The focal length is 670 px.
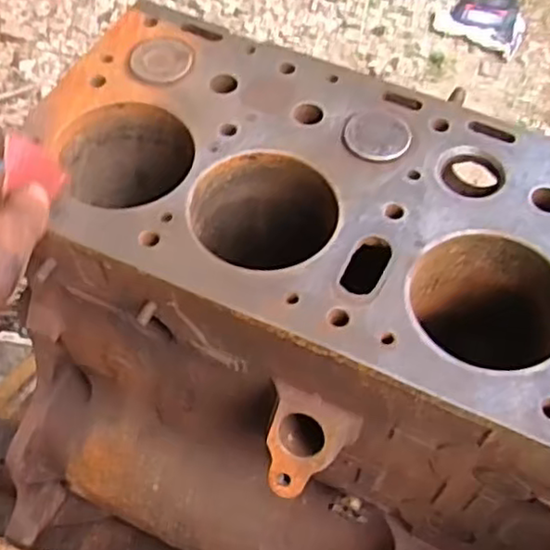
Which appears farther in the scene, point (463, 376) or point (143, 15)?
point (143, 15)

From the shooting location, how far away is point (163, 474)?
1.806 ft

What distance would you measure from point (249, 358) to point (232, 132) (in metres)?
0.13

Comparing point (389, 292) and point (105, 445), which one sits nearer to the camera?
point (389, 292)

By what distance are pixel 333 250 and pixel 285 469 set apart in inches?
5.14

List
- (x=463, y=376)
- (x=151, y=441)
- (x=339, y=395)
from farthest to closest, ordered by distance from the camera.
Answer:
(x=151, y=441) → (x=339, y=395) → (x=463, y=376)

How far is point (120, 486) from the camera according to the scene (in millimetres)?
566

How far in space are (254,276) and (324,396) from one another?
7.9cm

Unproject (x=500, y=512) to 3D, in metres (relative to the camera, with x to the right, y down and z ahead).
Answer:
(0.128, 0.135, 0.363)

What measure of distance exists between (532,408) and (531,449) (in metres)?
0.02

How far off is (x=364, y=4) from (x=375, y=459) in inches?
81.41

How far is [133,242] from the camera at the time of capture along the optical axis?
1.157 feet

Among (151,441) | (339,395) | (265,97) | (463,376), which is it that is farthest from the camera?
(151,441)

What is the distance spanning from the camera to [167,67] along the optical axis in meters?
0.42

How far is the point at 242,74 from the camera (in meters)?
0.42

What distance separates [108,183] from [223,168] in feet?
0.33

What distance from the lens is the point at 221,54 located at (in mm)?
427

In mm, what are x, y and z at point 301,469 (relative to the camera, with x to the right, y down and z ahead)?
(15, 113, 372)

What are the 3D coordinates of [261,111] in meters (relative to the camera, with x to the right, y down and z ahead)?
(-0.008, -0.092, 0.401)

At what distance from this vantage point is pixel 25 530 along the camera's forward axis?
0.61 metres

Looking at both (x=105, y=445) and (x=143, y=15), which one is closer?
(x=143, y=15)

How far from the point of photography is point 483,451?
1.041ft

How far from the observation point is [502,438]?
299 millimetres
